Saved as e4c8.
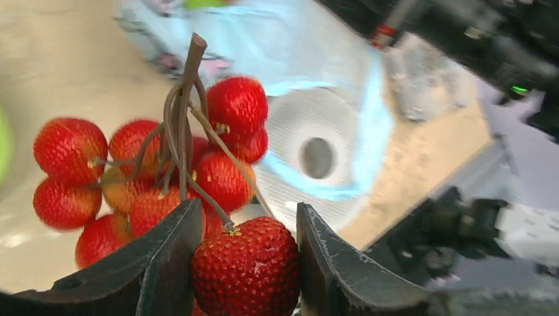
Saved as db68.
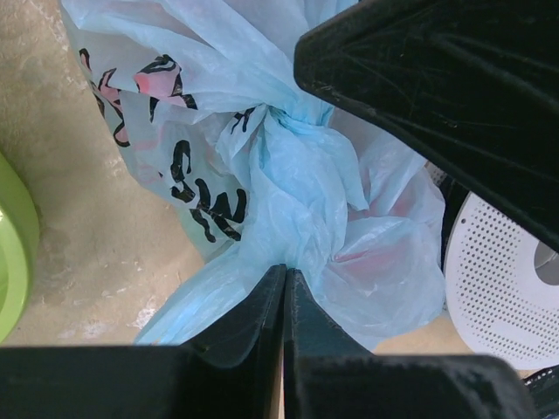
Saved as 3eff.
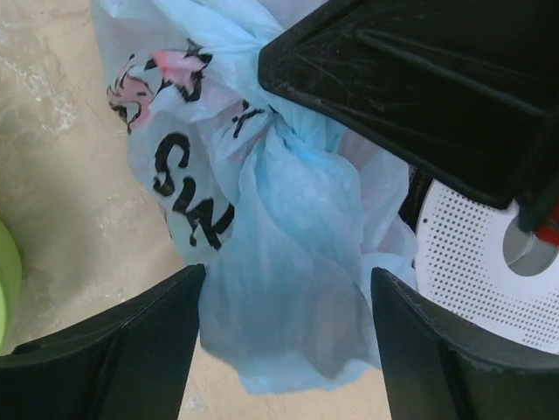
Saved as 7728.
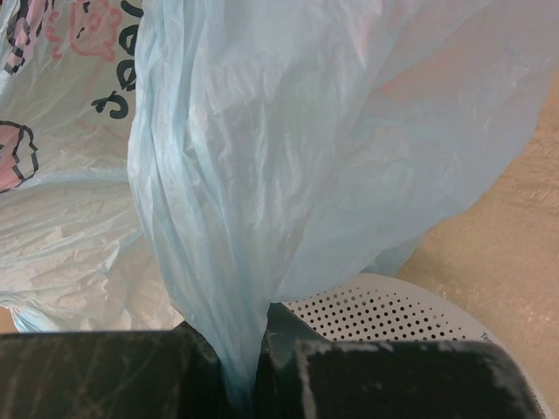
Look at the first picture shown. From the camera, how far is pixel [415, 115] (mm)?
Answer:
669
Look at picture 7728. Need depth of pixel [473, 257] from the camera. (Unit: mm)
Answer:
269
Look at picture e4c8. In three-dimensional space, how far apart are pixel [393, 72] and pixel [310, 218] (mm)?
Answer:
596
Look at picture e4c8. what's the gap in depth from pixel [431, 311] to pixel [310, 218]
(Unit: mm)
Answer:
83
